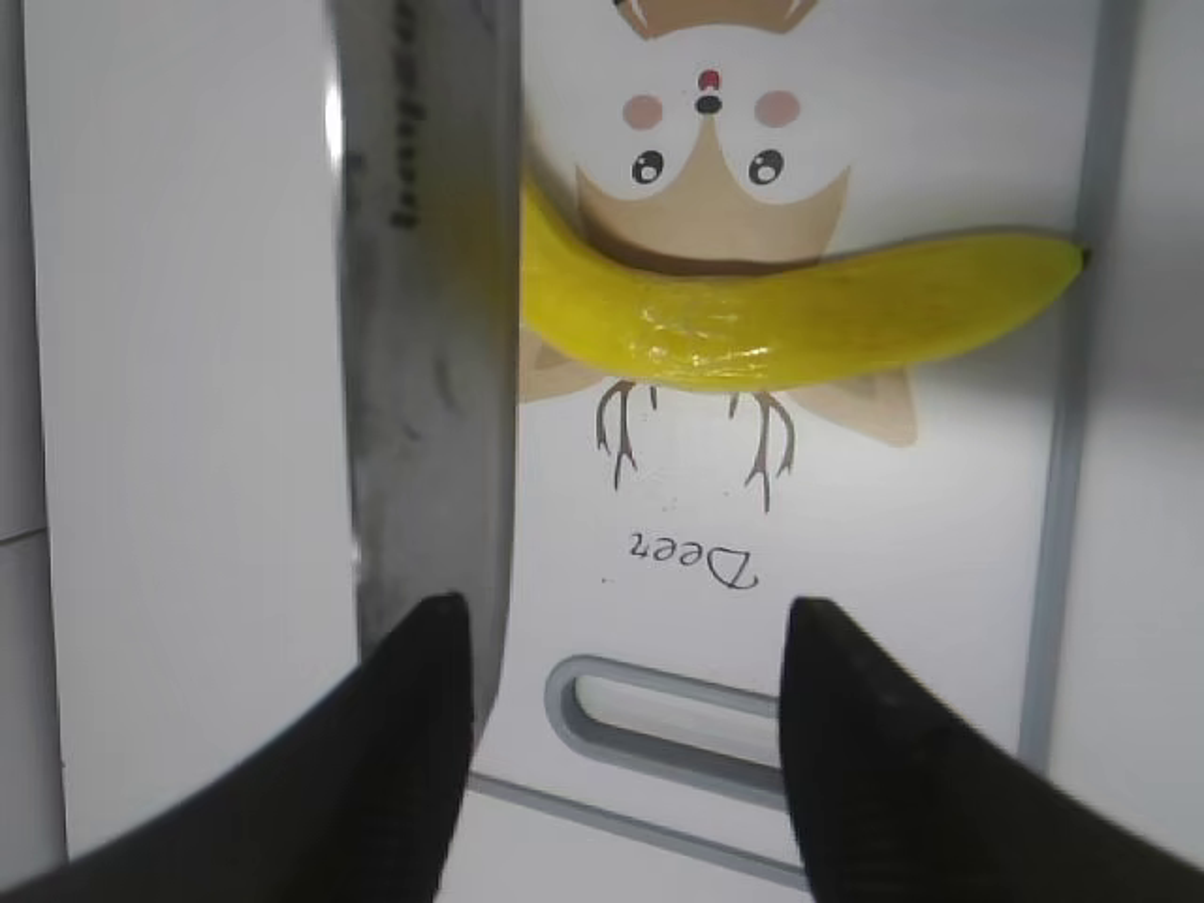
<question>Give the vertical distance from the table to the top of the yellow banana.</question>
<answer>It reaches 4.0 cm.</answer>
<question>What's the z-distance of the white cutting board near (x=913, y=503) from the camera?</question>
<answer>Approximately 28.2 cm.</answer>
